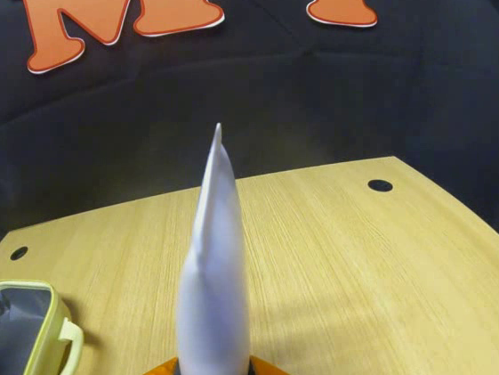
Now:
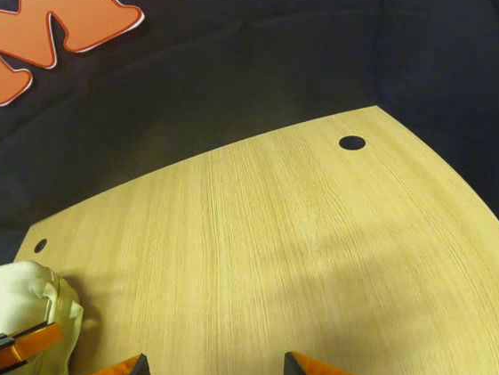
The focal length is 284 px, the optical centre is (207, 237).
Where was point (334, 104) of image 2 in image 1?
[360, 150]
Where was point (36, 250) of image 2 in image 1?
[12, 257]
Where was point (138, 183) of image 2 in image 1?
[149, 202]
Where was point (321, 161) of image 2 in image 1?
[353, 198]
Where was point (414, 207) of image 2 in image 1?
[446, 242]
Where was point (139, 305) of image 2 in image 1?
[156, 333]
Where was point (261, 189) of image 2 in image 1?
[299, 217]
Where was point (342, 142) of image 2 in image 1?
[370, 184]
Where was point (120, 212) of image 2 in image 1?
[127, 228]
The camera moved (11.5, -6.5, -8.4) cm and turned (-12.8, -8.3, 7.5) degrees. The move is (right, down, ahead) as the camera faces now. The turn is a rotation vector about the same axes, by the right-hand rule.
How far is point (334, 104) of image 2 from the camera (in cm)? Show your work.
Match in image 1: (360, 150)
Lens distortion: too large to triangulate
Estimated depth ≈ 53.1 cm
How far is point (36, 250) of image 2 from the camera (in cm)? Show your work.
Match in image 1: (12, 257)
Lens distortion: too large to triangulate
Estimated depth ≈ 71.3 cm
